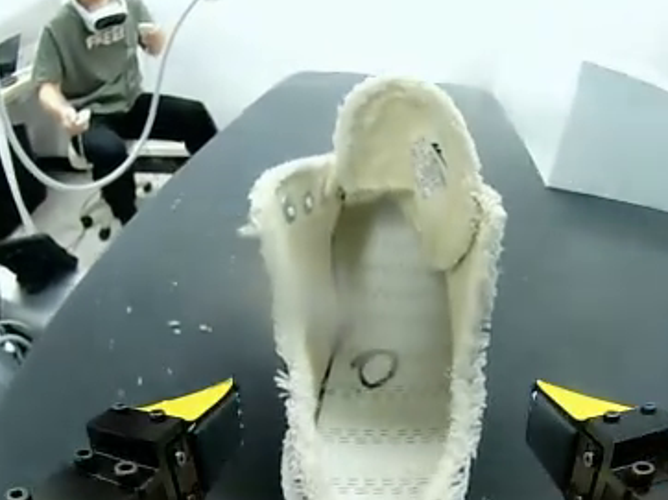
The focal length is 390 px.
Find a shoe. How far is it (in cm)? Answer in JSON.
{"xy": [360, 338], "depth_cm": 20.3}
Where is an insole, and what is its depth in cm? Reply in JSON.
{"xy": [384, 393], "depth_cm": 17.8}
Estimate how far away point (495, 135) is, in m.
0.49
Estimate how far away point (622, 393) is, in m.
0.19
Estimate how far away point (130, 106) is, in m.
1.06
